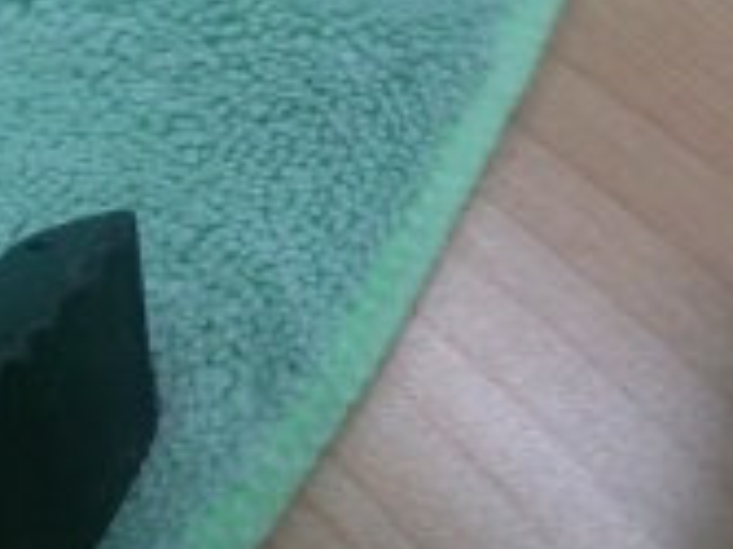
What depth would a depth sensor at the camera report for the spot at pixel (616, 393)? A rough figure will do.

0.11m

The spot at pixel (50, 169) is less than 0.07m from camera, true? Answer yes or no.

no

Where along the depth axis is the spot at pixel (274, 173), counting from the camera? A rough figure will do.

0.12m

Tell me how far into the scene the spot at pixel (269, 516) sits, measured from the camera. A rough figure will do.

0.10m

In this picture, how far from the camera is the spot at pixel (142, 353)? A rough figure will do.

0.09m

What's the depth of the spot at pixel (612, 520) in this frame? A rough figure will do.

0.10m

What's the distance to the spot at pixel (230, 125) from the camera position? A rough figure will do.

0.12m

